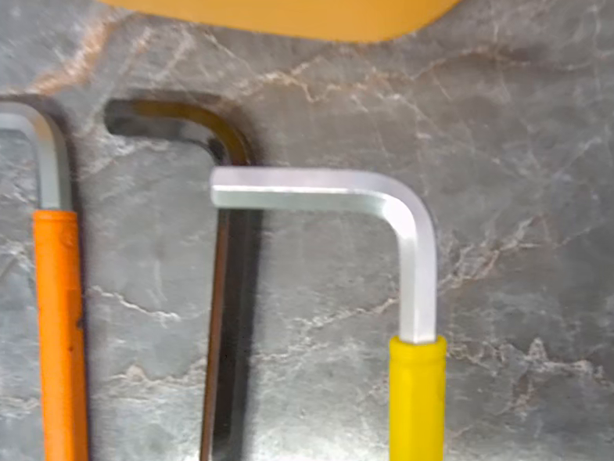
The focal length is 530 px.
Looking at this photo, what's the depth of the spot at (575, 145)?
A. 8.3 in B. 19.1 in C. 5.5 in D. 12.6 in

C.

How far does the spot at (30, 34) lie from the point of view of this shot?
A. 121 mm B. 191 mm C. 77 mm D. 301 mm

B.

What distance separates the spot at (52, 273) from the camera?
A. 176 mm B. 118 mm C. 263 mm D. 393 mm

A.

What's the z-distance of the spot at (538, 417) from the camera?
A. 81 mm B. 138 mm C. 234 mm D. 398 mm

B.

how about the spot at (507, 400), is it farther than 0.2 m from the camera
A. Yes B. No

B.

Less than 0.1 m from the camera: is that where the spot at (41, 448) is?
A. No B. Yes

A.

